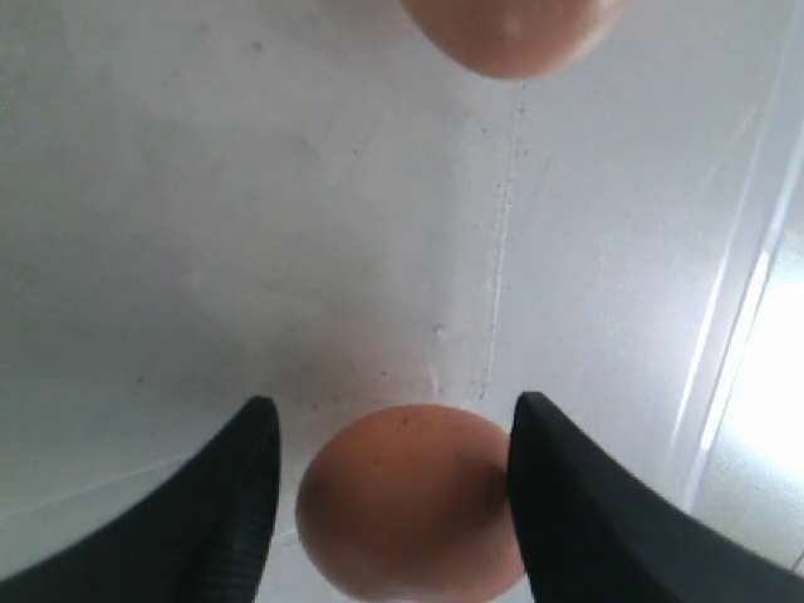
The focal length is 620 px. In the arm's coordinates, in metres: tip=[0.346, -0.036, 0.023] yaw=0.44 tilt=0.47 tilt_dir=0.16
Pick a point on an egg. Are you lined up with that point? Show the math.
Egg: at (408, 515)
Spot straight below the gripper: (397, 440)
Offset right in the image: about -0.004 m
Offset up in the image: about -0.002 m
Image right, in the arm's axes = (cos(yaw), sin(yaw)) = (cos(0.44), sin(0.44)) = (0.905, 0.426)
Image up, in the arm's axes = (-sin(yaw), cos(yaw)) = (-0.426, 0.905)
Move = offset right * image right + offset up * image up = -0.004 * (0.905, 0.426) + (-0.002) * (-0.426, 0.905) = (-0.003, -0.004) m
Goal = tip + move = (0.346, -0.036) + (-0.003, -0.004) = (0.343, -0.040) m
Distance to move = sqrt((-0.003)^2 + (-0.004)^2) = 0.005 m
Lined up (within 0.02 m)? 0.005 < 0.02, so yes
